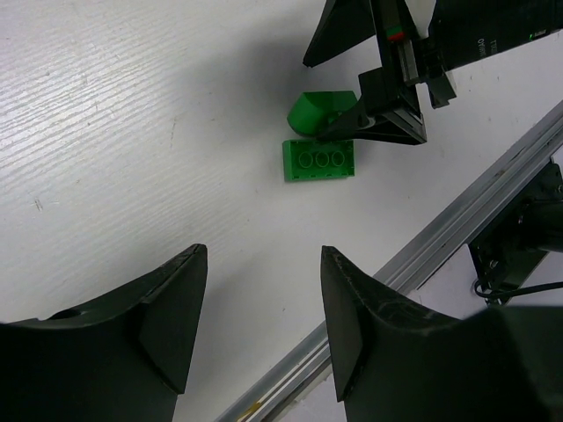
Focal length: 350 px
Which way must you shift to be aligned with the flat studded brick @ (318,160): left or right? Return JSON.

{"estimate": "right"}

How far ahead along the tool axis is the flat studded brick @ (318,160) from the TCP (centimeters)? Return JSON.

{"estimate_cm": 13.3}

